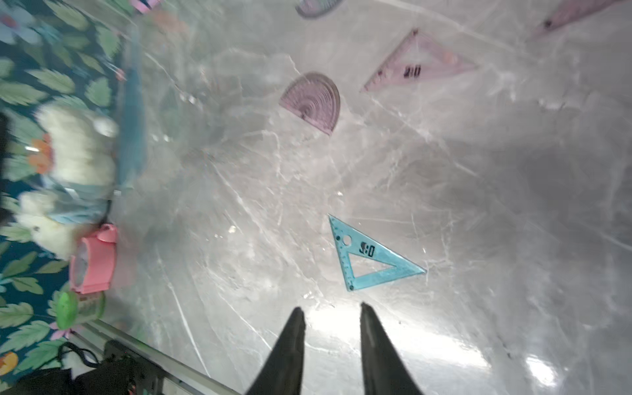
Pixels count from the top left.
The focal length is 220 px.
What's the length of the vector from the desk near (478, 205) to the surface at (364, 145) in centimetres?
11.8 cm
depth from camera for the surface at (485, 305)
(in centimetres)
17.6 cm
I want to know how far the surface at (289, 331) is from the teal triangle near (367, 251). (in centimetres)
16.0 cm
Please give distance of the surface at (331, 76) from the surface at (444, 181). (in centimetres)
17.5 cm
